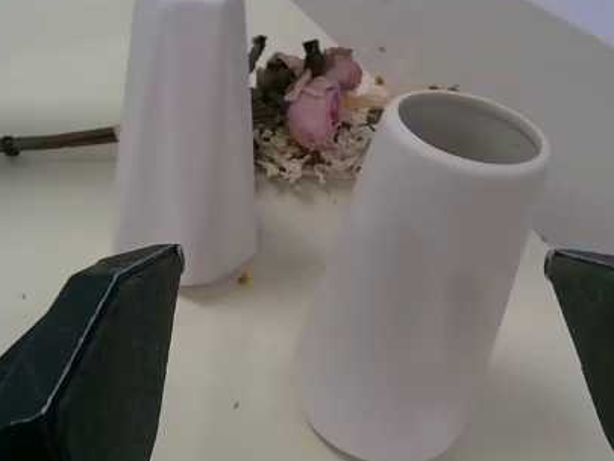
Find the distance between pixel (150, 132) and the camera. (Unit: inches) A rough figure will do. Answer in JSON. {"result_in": 10}
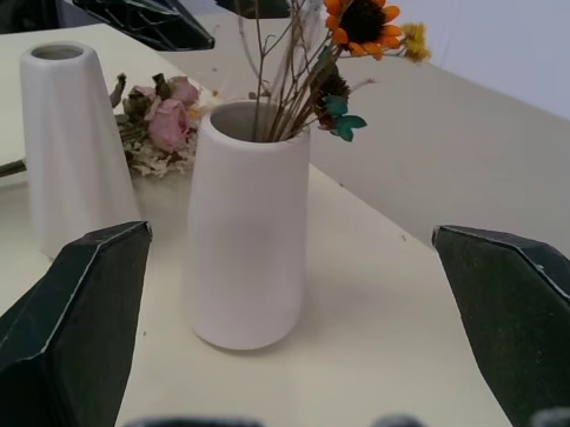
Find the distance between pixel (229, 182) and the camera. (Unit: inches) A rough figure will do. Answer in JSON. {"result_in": 9}
